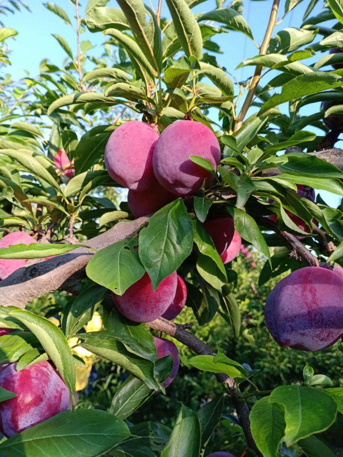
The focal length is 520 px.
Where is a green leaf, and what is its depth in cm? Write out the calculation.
Location: (165, 240)
Endpoints: (152, 288), (180, 198)
Size in pixels = sqrt((180 - 152)^2 + (288 - 198)^2) = 94 px
Actual size: about 7.2 cm
Distance = focal length * actual size / size in pixels = 520 * 7.2 / 94 = 39.8 cm
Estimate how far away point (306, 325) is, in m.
0.447
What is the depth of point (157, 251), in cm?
39.6
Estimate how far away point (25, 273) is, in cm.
44.9
